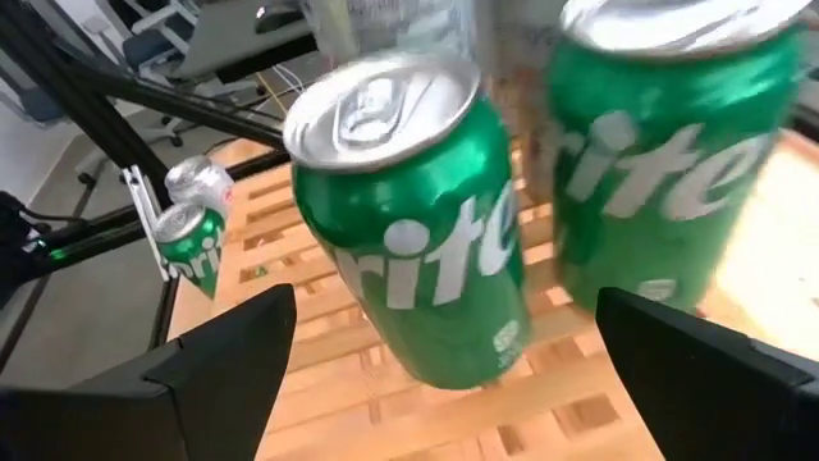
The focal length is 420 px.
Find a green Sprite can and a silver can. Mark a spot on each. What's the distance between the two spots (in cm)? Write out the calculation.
Green Sprite can: pixel (397, 141), depth ≈ 9.8 cm
Silver can: pixel (197, 179), depth ≈ 44.5 cm
Difference in the image plane ≈ 23.5 cm
Depth difference = 44.5 - 9.8 = 34.7 cm
Straight-line distance = √(difference in the image plane² + depth difference²) = √(23.5² + 34.7²) = 41.9 cm
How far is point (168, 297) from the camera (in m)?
0.52
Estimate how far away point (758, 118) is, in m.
0.10
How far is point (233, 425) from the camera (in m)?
0.08
